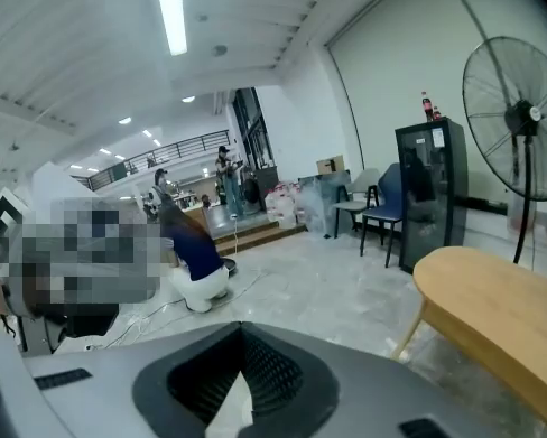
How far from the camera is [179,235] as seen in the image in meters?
1.112

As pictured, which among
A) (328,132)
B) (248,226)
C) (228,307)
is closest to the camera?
(228,307)

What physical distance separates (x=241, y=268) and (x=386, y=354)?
1520mm

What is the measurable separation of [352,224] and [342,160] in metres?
0.866

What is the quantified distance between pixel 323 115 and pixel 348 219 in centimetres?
148.3

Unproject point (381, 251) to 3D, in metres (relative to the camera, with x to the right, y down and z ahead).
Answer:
(1.102, 0.298, 1.592)

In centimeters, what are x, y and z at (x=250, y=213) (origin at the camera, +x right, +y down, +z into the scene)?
(-47.6, -12.4, 352.2)

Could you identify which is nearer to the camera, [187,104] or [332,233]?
[332,233]

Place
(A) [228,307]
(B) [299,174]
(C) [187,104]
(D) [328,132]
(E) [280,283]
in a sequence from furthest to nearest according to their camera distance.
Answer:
1. (C) [187,104]
2. (B) [299,174]
3. (D) [328,132]
4. (E) [280,283]
5. (A) [228,307]

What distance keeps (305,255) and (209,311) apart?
3.763 feet

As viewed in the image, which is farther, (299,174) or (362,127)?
(299,174)

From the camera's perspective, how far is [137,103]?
1.973 meters

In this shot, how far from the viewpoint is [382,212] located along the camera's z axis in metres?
1.412

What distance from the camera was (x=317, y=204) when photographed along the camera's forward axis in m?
2.202

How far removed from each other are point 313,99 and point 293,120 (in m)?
0.710

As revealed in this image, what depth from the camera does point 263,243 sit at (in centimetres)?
245.3

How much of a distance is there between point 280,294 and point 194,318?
2.355 ft

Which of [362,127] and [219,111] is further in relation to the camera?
[219,111]

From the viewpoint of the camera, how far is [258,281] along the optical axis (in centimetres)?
149.2

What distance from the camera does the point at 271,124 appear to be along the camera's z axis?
378.7 cm

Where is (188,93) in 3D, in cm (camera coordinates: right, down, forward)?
(-128.8, -213.4, 228.4)

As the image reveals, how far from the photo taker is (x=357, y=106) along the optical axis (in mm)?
1962

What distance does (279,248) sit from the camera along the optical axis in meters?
2.198
